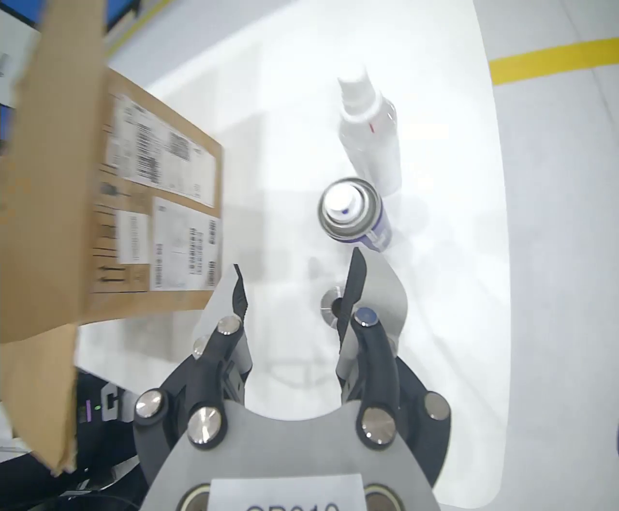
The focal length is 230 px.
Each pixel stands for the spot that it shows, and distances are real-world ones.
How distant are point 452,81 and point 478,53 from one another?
0.038m

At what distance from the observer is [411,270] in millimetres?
223

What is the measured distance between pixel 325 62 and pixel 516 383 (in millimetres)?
399

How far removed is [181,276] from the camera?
0.884 ft

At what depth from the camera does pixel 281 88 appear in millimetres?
306

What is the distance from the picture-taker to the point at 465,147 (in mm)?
211

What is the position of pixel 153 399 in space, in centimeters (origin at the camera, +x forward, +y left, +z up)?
(7.0, 4.5, -4.3)

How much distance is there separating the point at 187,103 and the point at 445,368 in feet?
1.719

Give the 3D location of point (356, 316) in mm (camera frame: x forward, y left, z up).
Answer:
(82, -19, -21)

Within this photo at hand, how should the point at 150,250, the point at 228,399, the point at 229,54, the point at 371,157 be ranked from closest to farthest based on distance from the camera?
1. the point at 228,399
2. the point at 371,157
3. the point at 150,250
4. the point at 229,54

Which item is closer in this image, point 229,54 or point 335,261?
point 335,261

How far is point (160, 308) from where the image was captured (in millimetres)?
250

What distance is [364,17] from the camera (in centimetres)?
26.3

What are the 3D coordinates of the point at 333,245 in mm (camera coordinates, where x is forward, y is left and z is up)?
(260, -34, 11)

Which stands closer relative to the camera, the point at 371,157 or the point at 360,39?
the point at 371,157

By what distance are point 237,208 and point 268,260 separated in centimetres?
8.9

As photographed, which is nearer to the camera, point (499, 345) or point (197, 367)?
point (197, 367)

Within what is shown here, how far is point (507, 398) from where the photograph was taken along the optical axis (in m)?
0.183

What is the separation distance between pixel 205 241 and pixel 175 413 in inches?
10.10

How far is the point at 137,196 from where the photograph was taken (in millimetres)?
225

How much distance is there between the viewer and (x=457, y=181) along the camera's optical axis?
21.2 cm

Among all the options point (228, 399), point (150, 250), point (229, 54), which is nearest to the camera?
point (228, 399)

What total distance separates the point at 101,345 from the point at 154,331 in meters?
0.176
